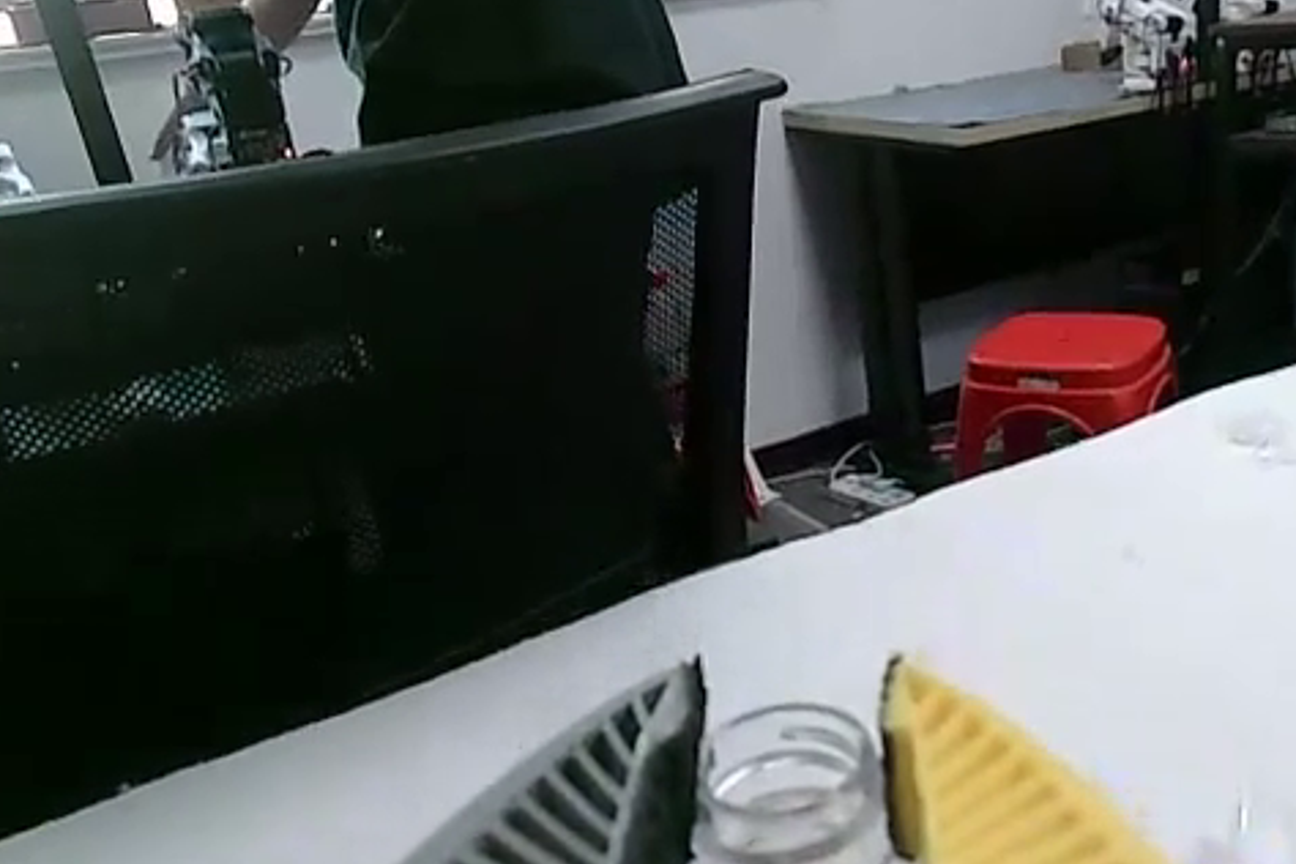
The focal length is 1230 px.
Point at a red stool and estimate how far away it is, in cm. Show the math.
Pixel: (1086, 373)
Edges: (961, 406), (1167, 340)
Size in the image = sqrt((1167 - 961)**2 + (406 - 340)**2) = 216 px
Real size ~ 31.1 cm
Distance = focal length * real size / size in the image = 1230 * 31.1 / 216 = 177.1 cm
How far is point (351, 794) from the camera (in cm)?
40.5
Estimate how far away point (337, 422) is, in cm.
53.9
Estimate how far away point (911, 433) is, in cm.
239.0
